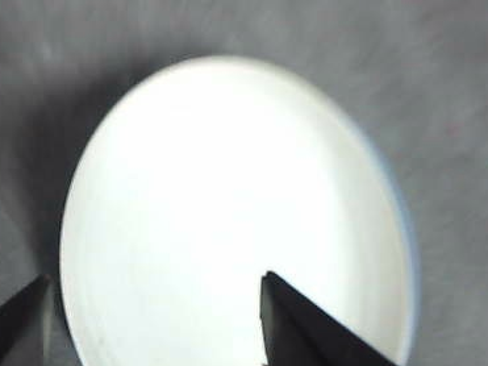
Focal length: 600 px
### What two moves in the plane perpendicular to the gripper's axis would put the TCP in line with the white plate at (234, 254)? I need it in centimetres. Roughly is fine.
right by 4 centimetres, down by 9 centimetres

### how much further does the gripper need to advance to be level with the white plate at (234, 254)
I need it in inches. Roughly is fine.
7 inches

